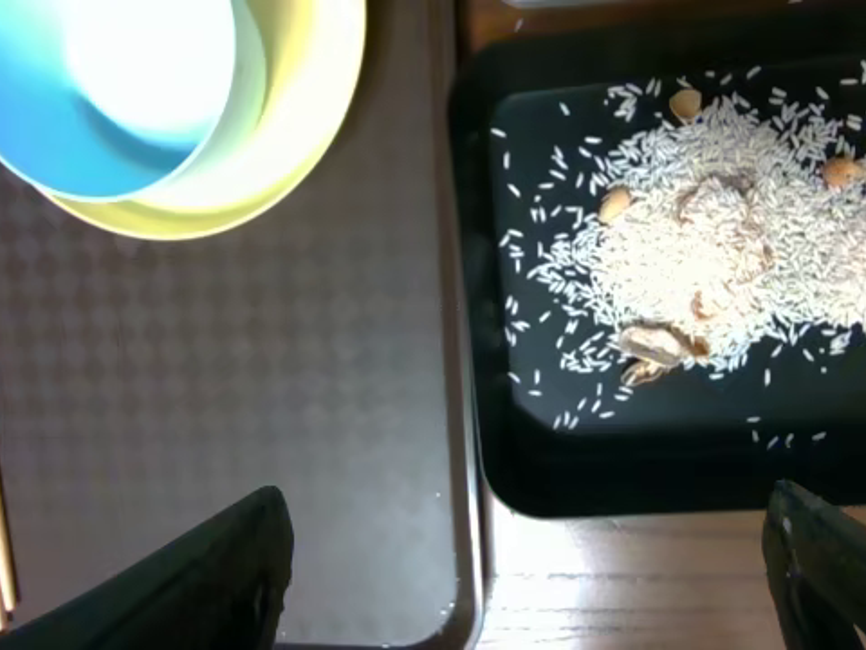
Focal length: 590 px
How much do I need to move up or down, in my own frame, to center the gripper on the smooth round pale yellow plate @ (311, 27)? 0.083 metres up
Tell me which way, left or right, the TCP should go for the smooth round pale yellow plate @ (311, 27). left
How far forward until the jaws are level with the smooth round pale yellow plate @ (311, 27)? 0.210 metres
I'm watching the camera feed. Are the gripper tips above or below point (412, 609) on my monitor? above
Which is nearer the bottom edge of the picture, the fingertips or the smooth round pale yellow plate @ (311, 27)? the fingertips
